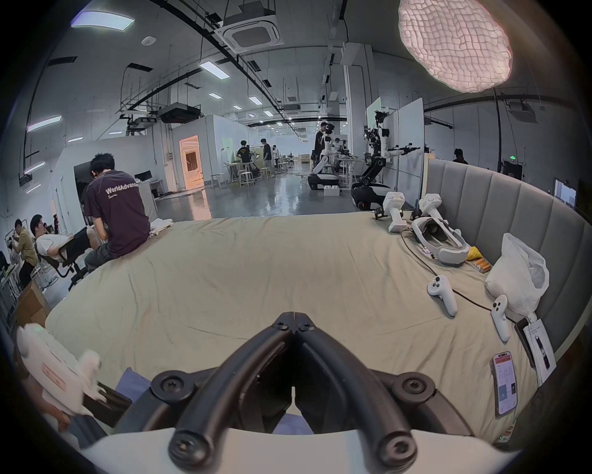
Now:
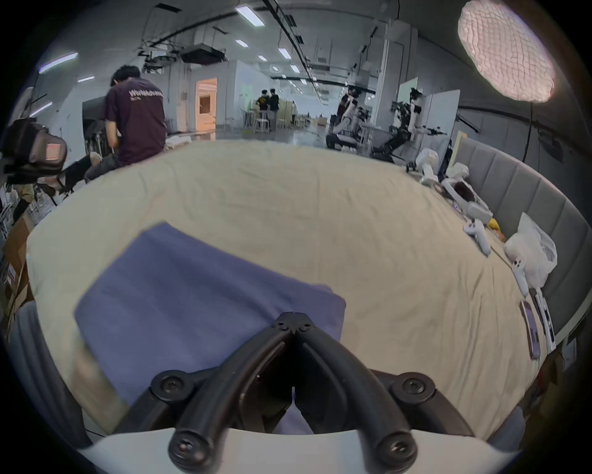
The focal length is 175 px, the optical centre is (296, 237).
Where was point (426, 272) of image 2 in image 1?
hidden
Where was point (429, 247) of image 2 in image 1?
[362, 343]
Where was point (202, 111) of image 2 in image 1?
[190, 168]
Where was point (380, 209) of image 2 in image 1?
[320, 307]
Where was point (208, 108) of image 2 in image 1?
[195, 164]
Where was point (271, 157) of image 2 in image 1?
[235, 249]
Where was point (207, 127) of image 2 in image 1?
[197, 184]
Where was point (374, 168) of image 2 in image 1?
[336, 233]
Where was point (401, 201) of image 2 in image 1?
[350, 282]
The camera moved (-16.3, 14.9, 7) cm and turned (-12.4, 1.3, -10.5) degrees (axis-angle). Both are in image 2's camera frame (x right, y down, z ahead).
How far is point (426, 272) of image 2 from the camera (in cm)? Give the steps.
Same point in image 1: hidden, so can't triangulate
Estimated depth ≈ 21.8 cm
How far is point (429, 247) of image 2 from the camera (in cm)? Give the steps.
Same point in image 1: (362, 343)
Lens distortion: too large to triangulate
Estimated depth ≈ 27.2 cm
